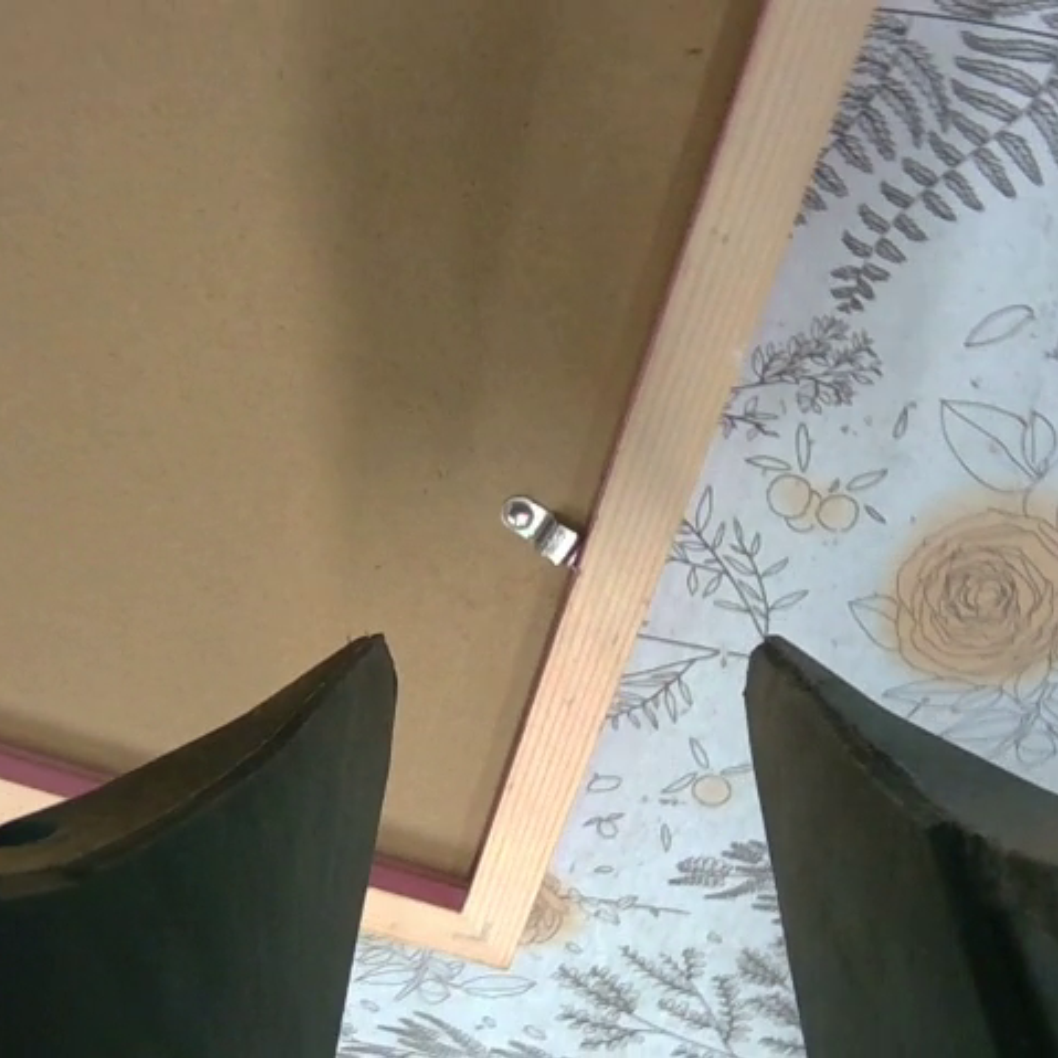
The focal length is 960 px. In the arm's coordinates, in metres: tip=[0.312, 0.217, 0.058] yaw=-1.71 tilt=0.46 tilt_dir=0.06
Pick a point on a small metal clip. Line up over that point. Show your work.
Small metal clip: pixel (526, 517)
Spot straight below the gripper: (592, 537)
Gap right in the picture: about -0.014 m
Gap up in the picture: about 0.003 m
Picture right, in the arm's axes = (cos(yaw), sin(yaw)) = (cos(-1.71), sin(-1.71)) = (-0.139, -0.990)
Picture up, in the arm's axes = (-sin(yaw), cos(yaw)) = (0.990, -0.139)
Move = gap right * picture right + gap up * picture up = -0.014 * (-0.139, -0.990) + 0.003 * (0.990, -0.139) = (0.005, 0.013) m
New position = tip + move = (0.312, 0.217) + (0.005, 0.013) = (0.317, 0.230) m
Length of the move = sqrt(0.005^2 + 0.013^2) = 0.014 m
Lined up before the move (within 0.02 m)? 0.014 < 0.02, so yes
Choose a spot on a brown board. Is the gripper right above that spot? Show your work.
Brown board: pixel (144, 297)
Spot straight below the gripper: (592, 537)
Gap right in the picture: about -0.085 m
Gap up in the picture: about 0.047 m
Picture right, in the arm's axes = (cos(yaw), sin(yaw)) = (cos(-1.71), sin(-1.71)) = (-0.139, -0.990)
Picture up, in the arm's axes = (-sin(yaw), cos(yaw)) = (0.990, -0.139)
Move = gap right * picture right + gap up * picture up = -0.085 * (-0.139, -0.990) + 0.047 * (0.990, -0.139) = (0.058, 0.078) m
New position = tip + move = (0.312, 0.217) + (0.058, 0.078) = (0.370, 0.295) m
Length of the move = sqrt(0.058^2 + 0.078^2) = 0.097 m
Lined up (within 0.02 m)? 0.097 >= 0.02, so no
